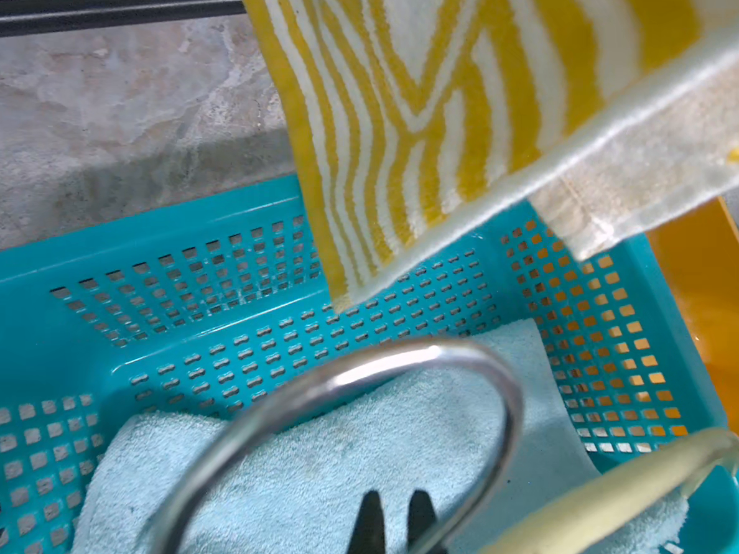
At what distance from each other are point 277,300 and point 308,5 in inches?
7.15

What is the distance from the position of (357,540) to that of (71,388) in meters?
0.220

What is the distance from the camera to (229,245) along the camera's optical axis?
0.215 m

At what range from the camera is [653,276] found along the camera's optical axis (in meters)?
0.246

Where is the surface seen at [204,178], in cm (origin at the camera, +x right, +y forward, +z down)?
(-11.4, 29.9, -6.4)

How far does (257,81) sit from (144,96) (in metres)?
0.078

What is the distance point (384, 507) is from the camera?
0.246 metres

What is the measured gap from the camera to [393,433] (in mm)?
258

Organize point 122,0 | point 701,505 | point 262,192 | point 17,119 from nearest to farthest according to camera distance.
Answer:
point 262,192 → point 701,505 → point 17,119 → point 122,0

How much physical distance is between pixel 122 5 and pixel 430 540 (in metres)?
0.368

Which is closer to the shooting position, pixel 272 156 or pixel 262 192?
pixel 262 192

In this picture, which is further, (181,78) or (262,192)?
(181,78)

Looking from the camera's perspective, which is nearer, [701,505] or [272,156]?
[701,505]

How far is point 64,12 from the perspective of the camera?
0.959ft

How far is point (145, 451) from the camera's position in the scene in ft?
0.756

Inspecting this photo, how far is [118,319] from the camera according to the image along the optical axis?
0.229 metres

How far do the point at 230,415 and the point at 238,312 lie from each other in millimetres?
60

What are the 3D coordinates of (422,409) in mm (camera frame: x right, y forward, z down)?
(34, 265, 79)

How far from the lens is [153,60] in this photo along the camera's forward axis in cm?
30.8

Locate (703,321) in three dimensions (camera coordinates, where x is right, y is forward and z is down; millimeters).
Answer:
(312, 370, 39)

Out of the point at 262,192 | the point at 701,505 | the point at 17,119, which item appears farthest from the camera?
the point at 17,119

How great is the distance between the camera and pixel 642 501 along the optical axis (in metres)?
0.117

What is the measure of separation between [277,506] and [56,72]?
11.75 inches
